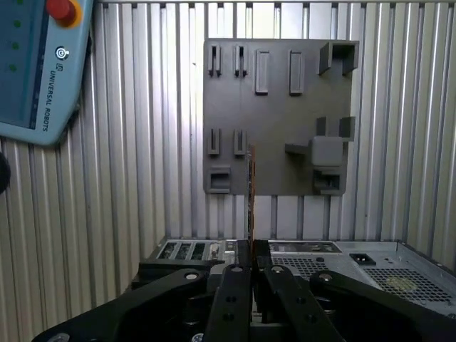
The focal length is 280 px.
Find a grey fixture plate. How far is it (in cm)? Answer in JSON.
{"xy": [269, 92], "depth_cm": 39.0}
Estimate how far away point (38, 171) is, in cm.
41.3
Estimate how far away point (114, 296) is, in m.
0.435
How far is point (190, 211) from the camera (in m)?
0.418
